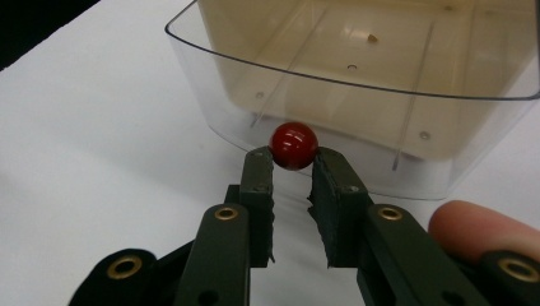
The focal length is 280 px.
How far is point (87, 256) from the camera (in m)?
0.14
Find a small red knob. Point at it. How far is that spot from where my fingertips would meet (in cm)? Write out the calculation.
Where the fingertips would meet: pixel (291, 174), depth ≈ 11.2 cm
Small red knob: pixel (293, 145), depth ≈ 9.9 cm
Ahead = object depth - fingertip depth = 9.9 - 11.2 = -1.3 cm
Right of the fingertips ≈ 0.0 cm
Down from the fingertips ≈ -1.1 cm
Total distance = √(ahead² + right² + down²) = √((-1.3)² + 0.0² + (-1.1)²) = 1.7 cm
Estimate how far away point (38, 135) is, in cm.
20.0
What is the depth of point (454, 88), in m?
0.17
